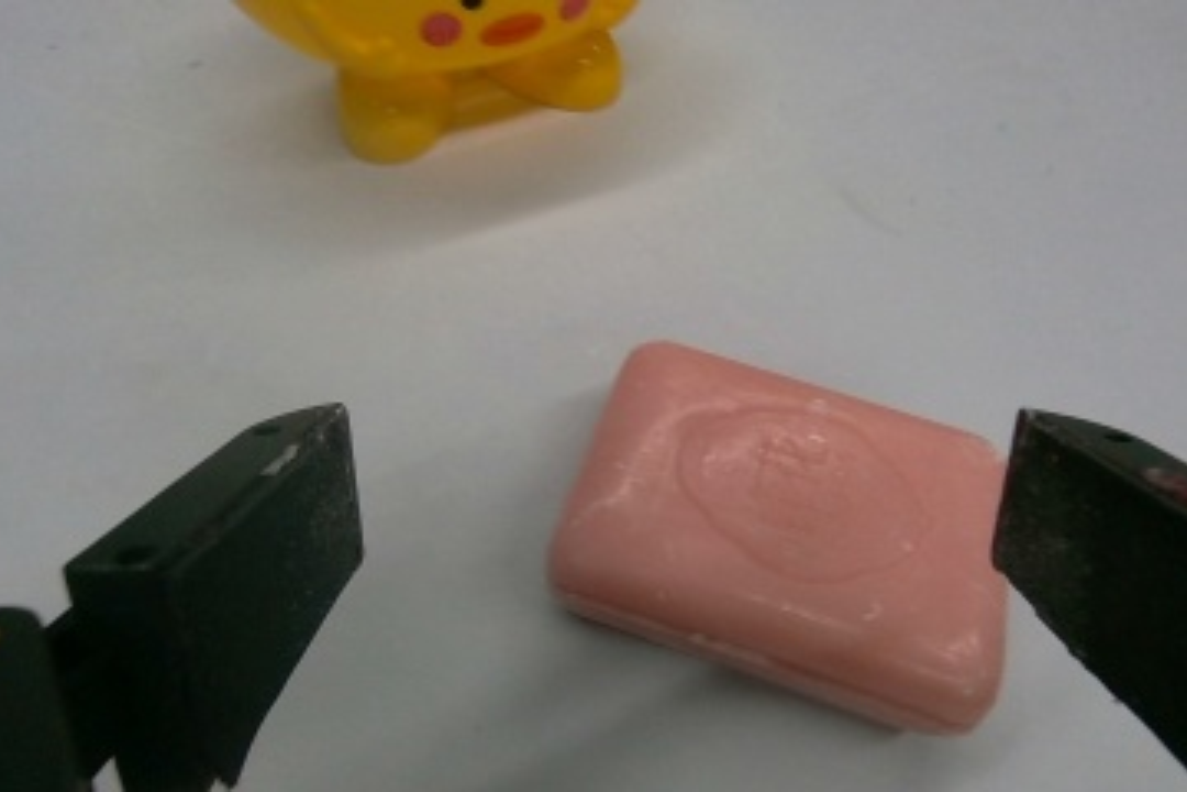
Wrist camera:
How wide is the pink soap bar located at (779, 523), so I know how far to open the claw?
A) 0.148 metres
B) 0.294 metres
C) 0.075 metres
D) 0.582 metres
Answer:
C
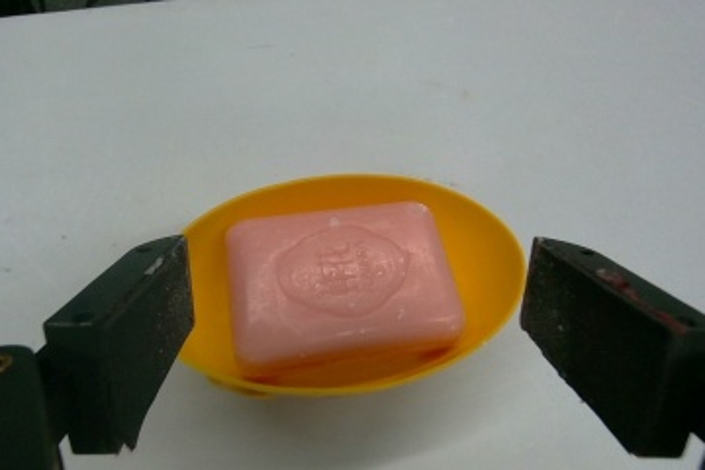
How wide is the soap bar located at (343, 294), so I know how far to open the claw?
A) 0.051 metres
B) 0.013 metres
C) 0.026 metres
D) 0.007 metres
Answer:
A
